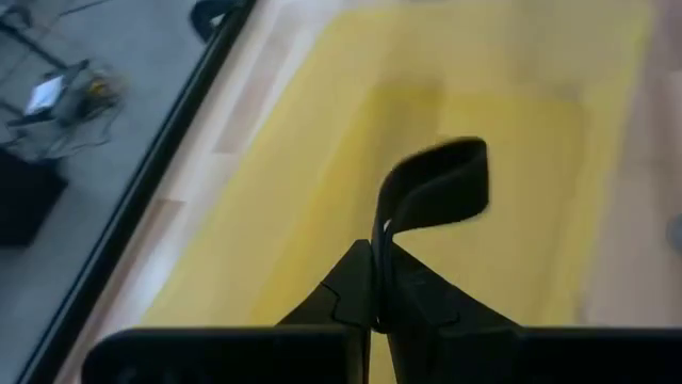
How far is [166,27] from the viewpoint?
2.643m

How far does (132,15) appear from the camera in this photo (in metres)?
3.001

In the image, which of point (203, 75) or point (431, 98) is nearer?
point (431, 98)

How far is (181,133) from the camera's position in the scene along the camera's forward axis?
37.3 centimetres

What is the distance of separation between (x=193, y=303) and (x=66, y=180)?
2588 mm

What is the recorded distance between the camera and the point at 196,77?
1.291 ft

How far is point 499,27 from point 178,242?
32.2cm

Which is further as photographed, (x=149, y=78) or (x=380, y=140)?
(x=149, y=78)

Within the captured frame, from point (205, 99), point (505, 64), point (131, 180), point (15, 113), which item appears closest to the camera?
point (505, 64)

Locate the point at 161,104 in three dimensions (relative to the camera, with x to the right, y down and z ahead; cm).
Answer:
(-115.0, -57.3, 215.8)

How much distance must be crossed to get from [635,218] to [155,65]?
2.859 meters

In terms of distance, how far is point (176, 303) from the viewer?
20.5 cm

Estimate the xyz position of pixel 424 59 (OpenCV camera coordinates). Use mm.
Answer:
(64, -107, 272)

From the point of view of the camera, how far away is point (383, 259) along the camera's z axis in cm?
9.1

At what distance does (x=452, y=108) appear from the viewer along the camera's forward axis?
254mm

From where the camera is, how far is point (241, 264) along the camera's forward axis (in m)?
0.234

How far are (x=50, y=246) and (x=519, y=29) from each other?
8.070 ft
